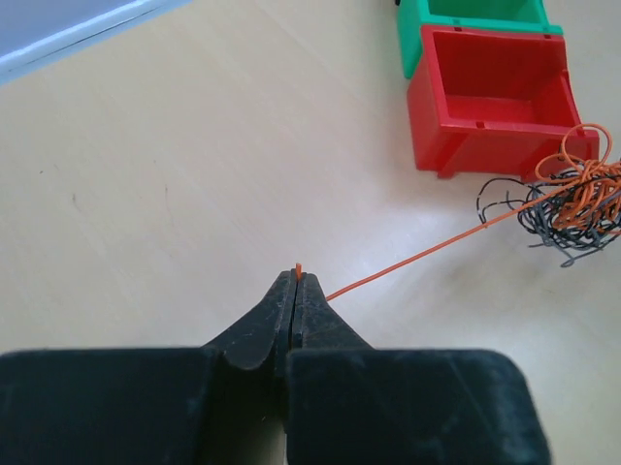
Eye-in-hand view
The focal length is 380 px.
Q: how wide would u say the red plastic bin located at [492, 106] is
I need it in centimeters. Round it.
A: 16 cm
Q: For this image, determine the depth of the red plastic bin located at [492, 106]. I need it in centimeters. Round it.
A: 42 cm
